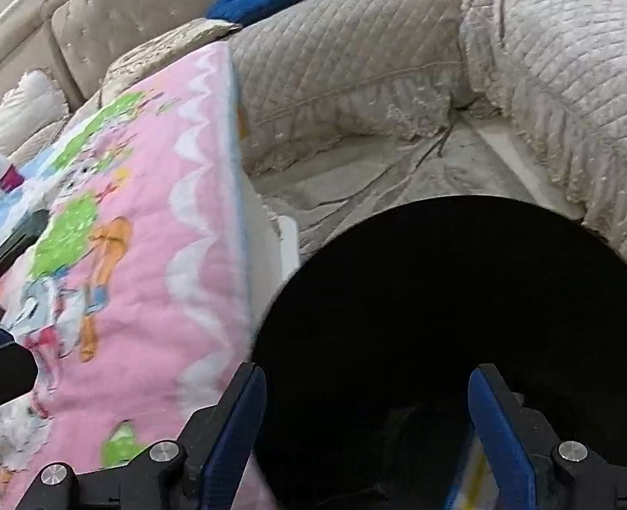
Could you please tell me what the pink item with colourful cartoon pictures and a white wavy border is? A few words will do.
A cloth or padded cover
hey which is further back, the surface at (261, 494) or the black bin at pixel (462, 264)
The black bin at pixel (462, 264).
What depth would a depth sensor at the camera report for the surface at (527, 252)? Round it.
About 21 centimetres.
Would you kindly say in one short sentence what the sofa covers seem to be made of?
They seem to be made of quilted fabric with ruffled, lacy edges.
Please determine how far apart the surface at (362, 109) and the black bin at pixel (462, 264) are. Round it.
About 91 centimetres.
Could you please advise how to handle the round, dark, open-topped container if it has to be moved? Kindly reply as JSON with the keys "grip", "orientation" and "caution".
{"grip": "pinch the rim with one finger on each side of the wall", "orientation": "keep it upright with the opening facing up", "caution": "move slowly, as there seems to be something inside"}
